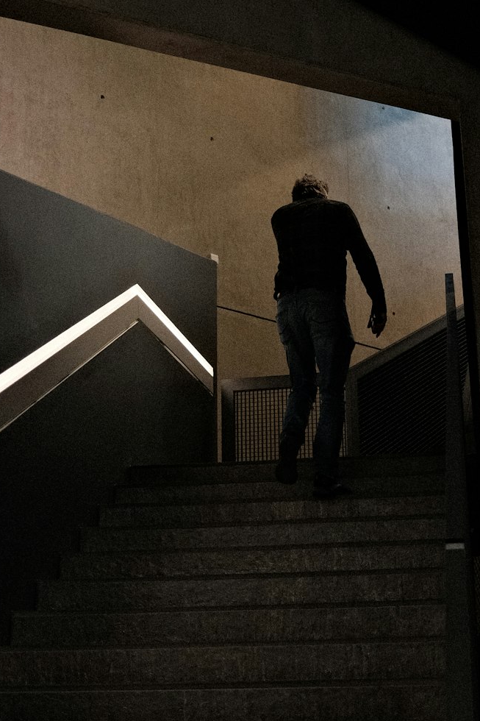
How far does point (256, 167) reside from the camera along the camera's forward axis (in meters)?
7.93

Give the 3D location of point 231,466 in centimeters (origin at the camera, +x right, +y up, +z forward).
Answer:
(-4, -49, 494)

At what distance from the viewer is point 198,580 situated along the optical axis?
395cm

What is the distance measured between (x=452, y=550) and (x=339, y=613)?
1.70 m

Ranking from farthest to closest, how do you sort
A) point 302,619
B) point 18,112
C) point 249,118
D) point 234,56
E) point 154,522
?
point 249,118, point 18,112, point 154,522, point 302,619, point 234,56

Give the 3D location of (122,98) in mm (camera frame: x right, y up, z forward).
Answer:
(-802, 1778, 7130)

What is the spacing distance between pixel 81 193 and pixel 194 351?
1358 mm

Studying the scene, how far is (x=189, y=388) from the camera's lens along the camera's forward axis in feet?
19.9

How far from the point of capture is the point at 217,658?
3.53 metres

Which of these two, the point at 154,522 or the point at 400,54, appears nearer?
the point at 400,54

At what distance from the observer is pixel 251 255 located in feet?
25.3

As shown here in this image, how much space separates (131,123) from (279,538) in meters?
3.82

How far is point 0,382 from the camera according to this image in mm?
4016

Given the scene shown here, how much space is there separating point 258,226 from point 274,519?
12.4 feet

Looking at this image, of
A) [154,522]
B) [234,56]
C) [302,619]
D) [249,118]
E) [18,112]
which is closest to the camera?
[234,56]

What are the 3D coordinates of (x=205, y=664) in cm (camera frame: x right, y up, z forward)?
(-11, -99, 354)

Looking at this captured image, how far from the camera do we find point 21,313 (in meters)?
4.44

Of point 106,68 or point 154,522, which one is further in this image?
point 106,68

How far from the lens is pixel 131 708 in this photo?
11.2ft

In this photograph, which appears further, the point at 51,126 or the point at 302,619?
the point at 51,126

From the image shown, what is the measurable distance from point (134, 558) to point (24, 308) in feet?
3.70

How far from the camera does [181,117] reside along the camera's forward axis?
7506 mm

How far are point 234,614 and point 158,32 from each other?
1.98 meters
